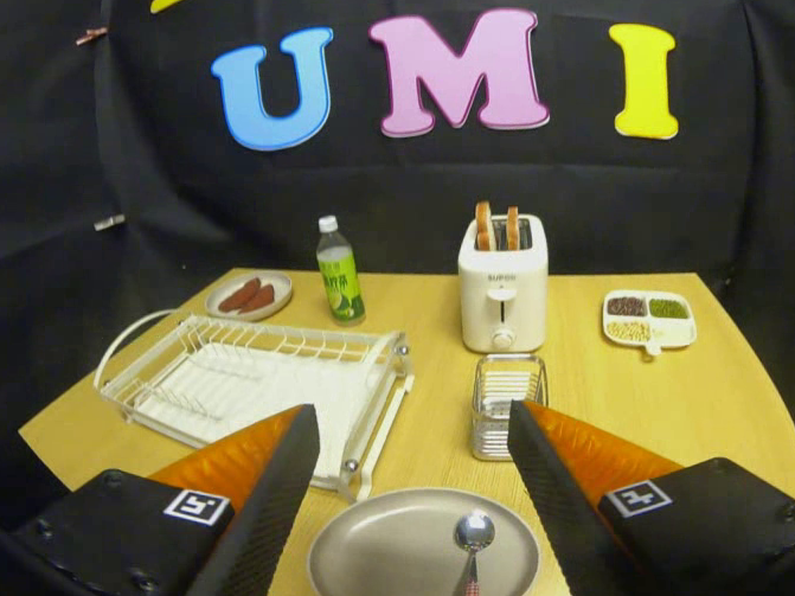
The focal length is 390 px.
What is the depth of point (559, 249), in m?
0.82
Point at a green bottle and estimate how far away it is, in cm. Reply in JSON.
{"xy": [334, 254], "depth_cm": 60.7}
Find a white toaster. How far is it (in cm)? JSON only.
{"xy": [502, 274], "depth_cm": 48.2}
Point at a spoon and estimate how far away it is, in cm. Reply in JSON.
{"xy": [476, 529], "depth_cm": 26.3}
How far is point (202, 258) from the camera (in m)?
1.02
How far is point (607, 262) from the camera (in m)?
0.81
